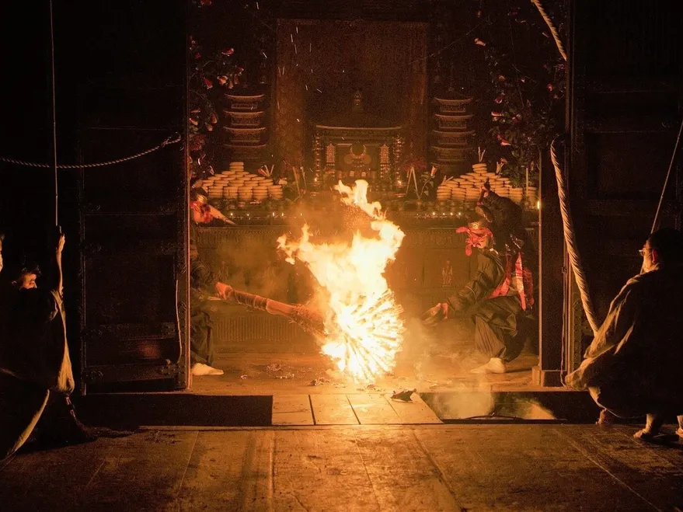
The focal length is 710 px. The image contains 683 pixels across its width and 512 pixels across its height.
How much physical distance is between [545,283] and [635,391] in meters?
2.36

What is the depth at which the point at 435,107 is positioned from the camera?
13.3m

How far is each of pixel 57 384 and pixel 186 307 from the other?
213cm

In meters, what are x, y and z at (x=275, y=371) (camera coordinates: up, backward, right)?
(-1.57, -9.65, -0.90)

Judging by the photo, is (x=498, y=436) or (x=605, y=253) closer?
(x=498, y=436)

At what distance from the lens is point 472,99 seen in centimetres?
1317

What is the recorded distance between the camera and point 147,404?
7.37 metres

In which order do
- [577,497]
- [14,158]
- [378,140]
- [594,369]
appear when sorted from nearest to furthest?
[577,497] < [594,369] < [14,158] < [378,140]

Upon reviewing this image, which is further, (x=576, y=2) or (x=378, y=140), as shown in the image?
(x=378, y=140)

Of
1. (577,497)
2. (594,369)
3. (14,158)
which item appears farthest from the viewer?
(14,158)

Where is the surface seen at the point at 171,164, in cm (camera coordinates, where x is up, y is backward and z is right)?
(95, -740, -177)

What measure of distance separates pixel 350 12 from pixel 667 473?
1007cm

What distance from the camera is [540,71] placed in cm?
1052

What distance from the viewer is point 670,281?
579cm

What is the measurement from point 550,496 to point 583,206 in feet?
11.9

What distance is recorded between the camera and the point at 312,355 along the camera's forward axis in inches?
429

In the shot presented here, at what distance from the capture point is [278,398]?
7.52 metres

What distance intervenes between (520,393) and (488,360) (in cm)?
212

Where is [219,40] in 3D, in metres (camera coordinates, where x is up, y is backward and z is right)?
(3.88, -12.79, -2.19)

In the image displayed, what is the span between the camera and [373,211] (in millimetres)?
12190

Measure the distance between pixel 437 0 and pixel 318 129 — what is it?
10.5 feet

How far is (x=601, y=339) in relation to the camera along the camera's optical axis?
6098 mm

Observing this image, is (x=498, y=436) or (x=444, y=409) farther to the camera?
(x=444, y=409)
